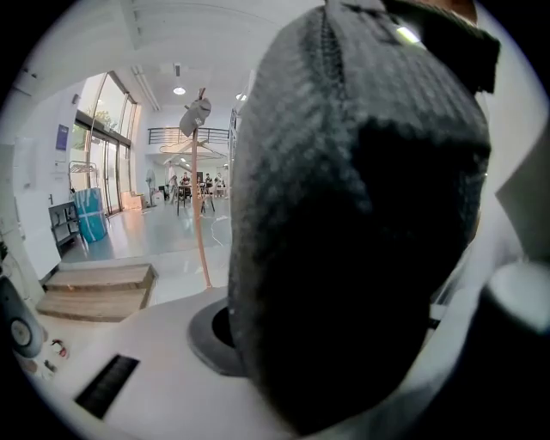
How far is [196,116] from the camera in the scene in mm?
553

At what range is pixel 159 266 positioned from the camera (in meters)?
1.200

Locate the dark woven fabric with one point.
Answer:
[361, 215]

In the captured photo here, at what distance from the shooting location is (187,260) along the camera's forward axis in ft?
4.488
